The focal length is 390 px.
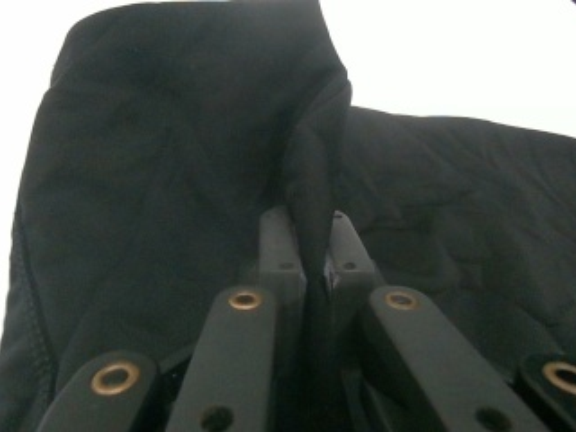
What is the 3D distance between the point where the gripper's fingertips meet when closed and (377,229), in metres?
0.064

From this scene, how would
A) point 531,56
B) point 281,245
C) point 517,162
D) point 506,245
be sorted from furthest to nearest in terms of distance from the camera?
point 531,56
point 517,162
point 506,245
point 281,245

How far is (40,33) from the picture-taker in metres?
0.169

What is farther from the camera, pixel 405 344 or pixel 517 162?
pixel 517 162

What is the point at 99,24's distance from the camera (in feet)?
0.483

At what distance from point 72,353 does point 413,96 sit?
0.219 m

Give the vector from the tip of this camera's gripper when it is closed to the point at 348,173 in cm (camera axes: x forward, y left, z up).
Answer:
(6.5, -2.5, 2.7)

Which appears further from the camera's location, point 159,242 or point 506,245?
point 506,245

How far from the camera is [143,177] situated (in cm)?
14.0

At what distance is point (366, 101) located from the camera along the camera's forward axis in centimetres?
22.1

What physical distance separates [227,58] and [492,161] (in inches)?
5.77

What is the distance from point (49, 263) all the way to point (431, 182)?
0.159m

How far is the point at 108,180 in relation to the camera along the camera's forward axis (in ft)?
0.429

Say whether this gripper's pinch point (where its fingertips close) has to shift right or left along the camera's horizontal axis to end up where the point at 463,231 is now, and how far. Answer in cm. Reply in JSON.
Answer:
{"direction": "right", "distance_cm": 7.6}

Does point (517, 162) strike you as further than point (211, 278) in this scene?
Yes

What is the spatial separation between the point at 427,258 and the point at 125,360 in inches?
5.39

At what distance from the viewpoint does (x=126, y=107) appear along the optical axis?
146 millimetres

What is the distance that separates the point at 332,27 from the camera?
0.244m

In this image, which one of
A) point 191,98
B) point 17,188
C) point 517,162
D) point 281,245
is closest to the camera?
point 281,245

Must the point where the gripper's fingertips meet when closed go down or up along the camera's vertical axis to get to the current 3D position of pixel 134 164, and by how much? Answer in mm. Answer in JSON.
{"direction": "up", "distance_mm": 26}

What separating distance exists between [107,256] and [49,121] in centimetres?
5.3

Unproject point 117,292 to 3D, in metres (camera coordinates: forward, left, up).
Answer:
(0.111, 0.050, -0.022)

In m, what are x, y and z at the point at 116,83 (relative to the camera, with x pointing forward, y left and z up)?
(0.145, 0.066, 0.051)

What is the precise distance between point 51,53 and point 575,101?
1.127 feet

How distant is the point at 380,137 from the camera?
0.633 ft

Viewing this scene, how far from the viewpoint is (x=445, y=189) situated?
187 mm

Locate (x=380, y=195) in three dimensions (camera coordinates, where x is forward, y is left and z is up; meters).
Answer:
(0.177, -0.041, 0.009)
